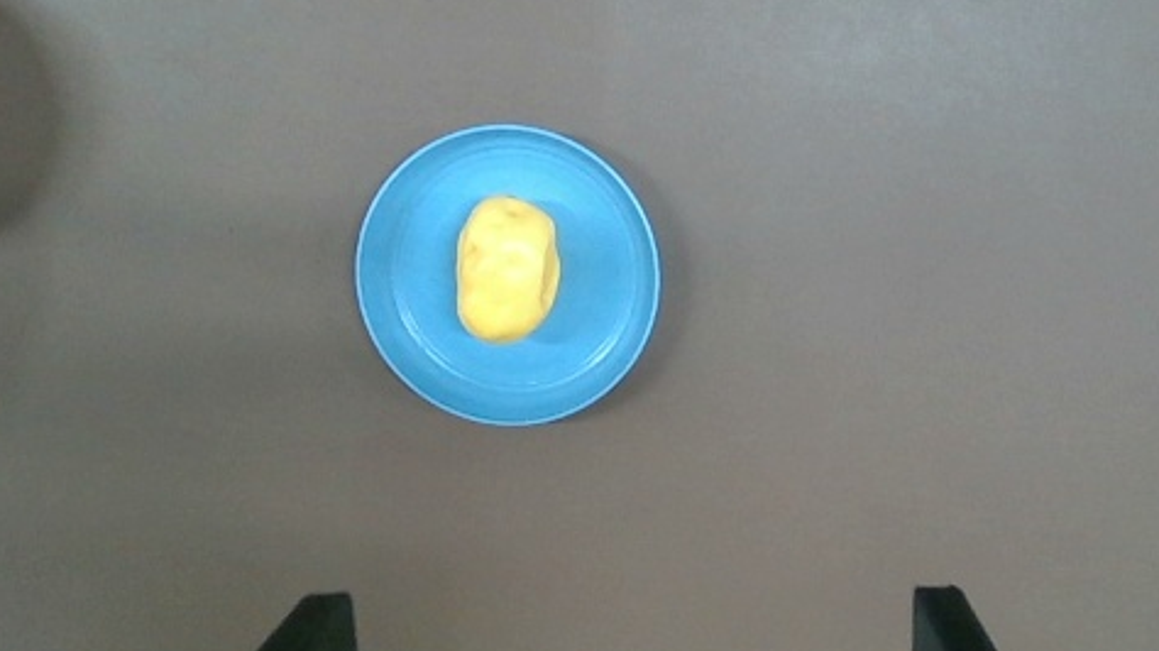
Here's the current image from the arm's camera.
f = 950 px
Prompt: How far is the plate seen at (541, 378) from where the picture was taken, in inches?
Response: 25.3

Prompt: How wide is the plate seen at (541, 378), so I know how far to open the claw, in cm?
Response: 19.9

